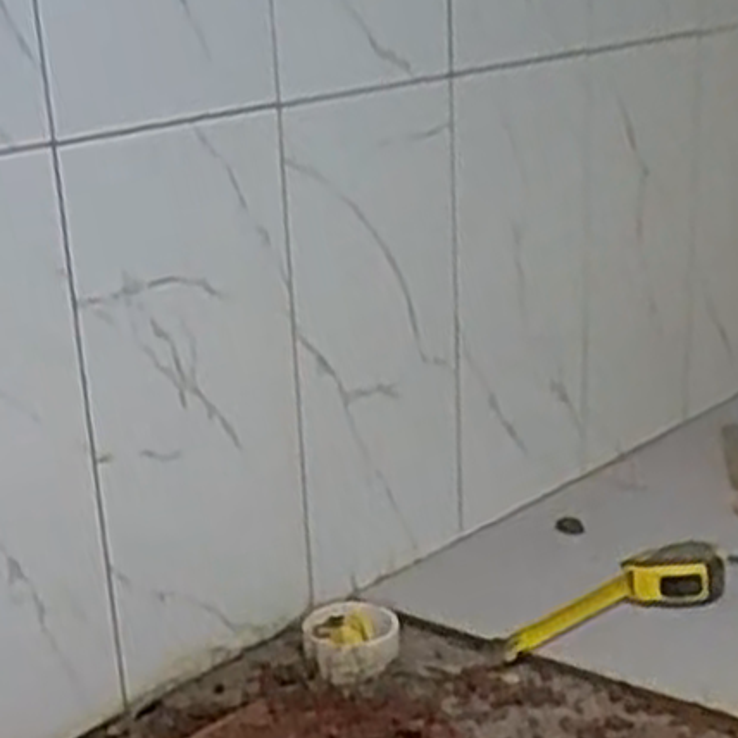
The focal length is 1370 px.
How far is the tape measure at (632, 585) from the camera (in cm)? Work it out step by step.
Edges: (506, 640), (726, 574)
True span ≈ 22.7 cm
Span in the image = √((726 − 506)² + (640 − 574)²) = 230 px
Depth = focal length × true span / span in the image = 1370 × 22.7 / 230 = 135.2 cm
